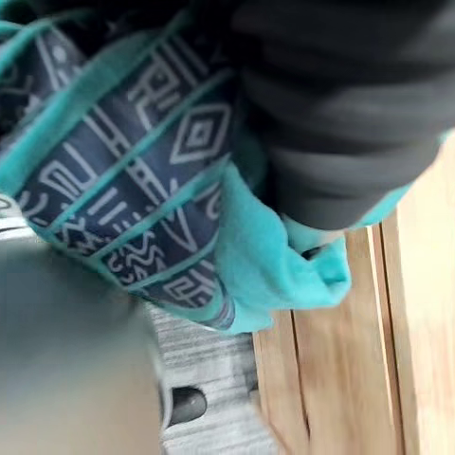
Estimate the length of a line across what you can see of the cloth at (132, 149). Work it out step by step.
True size ≈ 5.9 cm
Edge pixels: (72, 257), (200, 31)
Size in the image = √((200 − 72)² + (257 − 31)²) = 260 px
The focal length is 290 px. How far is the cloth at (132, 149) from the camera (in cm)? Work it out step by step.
Depth = focal length × true size / size in the image = 290 × 5.9 / 260 = 6.6 cm
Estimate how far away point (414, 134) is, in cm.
5.8
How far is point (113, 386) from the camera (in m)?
0.07
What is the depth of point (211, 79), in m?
0.06
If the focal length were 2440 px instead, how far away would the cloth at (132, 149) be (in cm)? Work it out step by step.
Depth = focal length × true size / size in the image = 2440 × 5.9 / 260 = 55.4 cm
